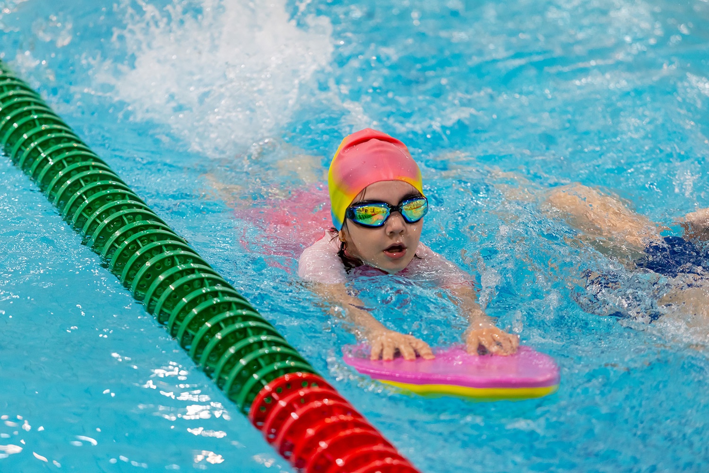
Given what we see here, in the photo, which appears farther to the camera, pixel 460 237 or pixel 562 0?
pixel 562 0

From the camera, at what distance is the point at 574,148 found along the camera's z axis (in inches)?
393

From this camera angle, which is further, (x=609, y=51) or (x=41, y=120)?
(x=609, y=51)

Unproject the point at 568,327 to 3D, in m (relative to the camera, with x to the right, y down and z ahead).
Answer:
(0.95, 0.40, 5.94)

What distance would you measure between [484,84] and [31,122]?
16.1 feet

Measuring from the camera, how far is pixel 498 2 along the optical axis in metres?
13.9

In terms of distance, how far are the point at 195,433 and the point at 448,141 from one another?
19.3 ft

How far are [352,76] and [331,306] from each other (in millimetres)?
5774

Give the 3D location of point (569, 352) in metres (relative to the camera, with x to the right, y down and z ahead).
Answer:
(0.87, 0.47, 5.46)

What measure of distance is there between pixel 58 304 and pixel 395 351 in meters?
1.67

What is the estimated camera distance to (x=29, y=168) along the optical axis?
288 inches

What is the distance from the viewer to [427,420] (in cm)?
477

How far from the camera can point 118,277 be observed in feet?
19.8

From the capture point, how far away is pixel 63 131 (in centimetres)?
771

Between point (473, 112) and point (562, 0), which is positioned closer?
point (473, 112)

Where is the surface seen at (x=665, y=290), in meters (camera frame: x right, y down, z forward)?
(1.44, 0.25, 6.23)

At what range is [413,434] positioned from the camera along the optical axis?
4637 mm

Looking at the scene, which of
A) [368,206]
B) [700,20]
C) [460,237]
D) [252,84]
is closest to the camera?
[368,206]

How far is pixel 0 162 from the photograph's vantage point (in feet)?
27.2

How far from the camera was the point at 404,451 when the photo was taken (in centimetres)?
448

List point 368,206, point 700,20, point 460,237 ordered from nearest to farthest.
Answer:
1. point 368,206
2. point 460,237
3. point 700,20

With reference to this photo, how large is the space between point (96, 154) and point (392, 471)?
4.73m

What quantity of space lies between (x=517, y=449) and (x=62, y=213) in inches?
121
